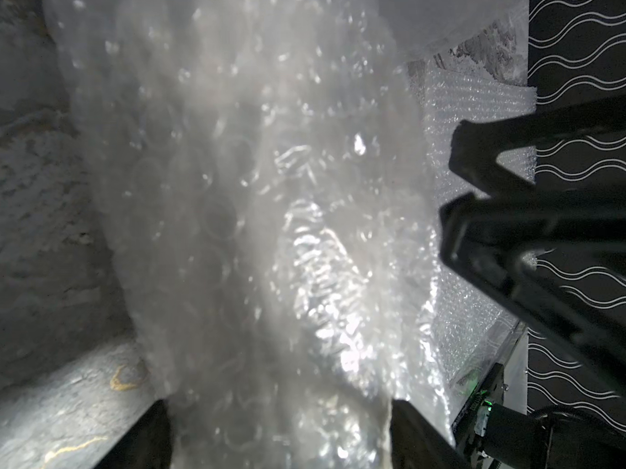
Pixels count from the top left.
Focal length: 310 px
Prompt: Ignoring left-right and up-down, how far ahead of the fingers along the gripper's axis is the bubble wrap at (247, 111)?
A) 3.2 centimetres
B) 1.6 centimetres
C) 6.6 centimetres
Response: B

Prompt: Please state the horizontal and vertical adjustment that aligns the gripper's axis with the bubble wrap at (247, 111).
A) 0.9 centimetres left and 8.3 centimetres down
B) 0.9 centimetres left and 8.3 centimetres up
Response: B

